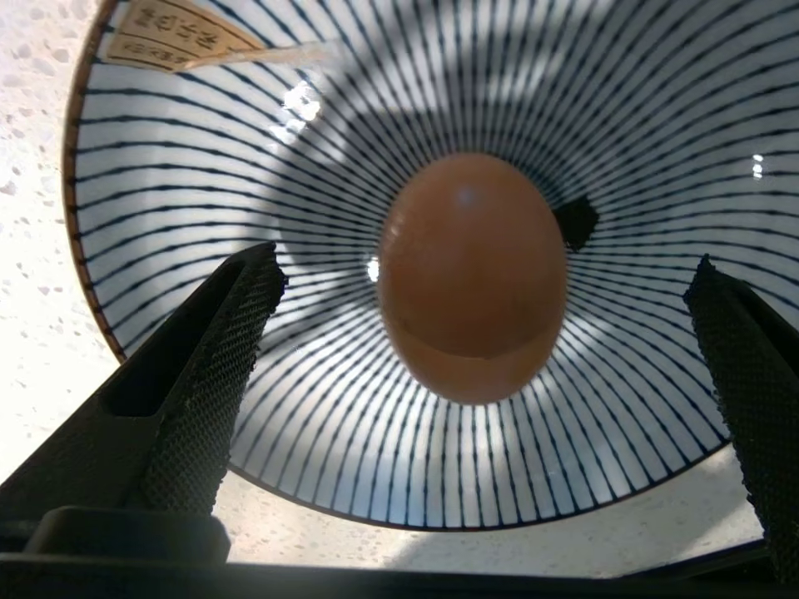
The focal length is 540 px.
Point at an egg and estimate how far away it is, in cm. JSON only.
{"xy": [473, 275], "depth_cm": 10.8}
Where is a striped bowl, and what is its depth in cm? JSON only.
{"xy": [731, 126], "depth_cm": 12.4}
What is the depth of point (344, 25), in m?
0.107
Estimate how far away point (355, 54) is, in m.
0.111
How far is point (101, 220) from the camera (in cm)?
11.3
